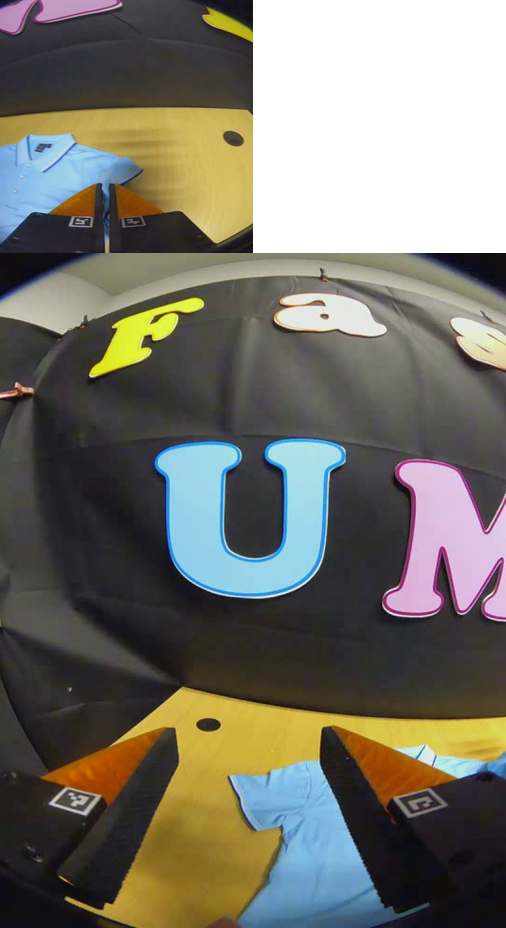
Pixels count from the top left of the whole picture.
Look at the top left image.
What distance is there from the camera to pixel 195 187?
0.757 ft

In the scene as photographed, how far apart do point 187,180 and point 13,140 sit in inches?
20.30

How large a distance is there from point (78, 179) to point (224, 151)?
351mm

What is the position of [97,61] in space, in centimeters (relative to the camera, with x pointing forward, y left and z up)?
(28.6, 6.1, 16.8)

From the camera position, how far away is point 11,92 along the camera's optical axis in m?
0.33

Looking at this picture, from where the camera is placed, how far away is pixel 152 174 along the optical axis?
0.867ft

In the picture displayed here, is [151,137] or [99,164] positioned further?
[151,137]

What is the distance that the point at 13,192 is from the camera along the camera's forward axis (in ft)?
0.65

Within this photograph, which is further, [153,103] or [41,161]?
[153,103]

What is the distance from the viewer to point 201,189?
225mm

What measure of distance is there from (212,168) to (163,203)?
0.474ft

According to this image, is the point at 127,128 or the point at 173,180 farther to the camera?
the point at 127,128

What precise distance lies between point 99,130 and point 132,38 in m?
0.27

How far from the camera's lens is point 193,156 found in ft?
0.97

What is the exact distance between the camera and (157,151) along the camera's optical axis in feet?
1.03

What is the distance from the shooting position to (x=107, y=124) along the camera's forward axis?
1.304 ft

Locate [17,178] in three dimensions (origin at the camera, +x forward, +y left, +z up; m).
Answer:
(0.228, 0.244, -0.137)
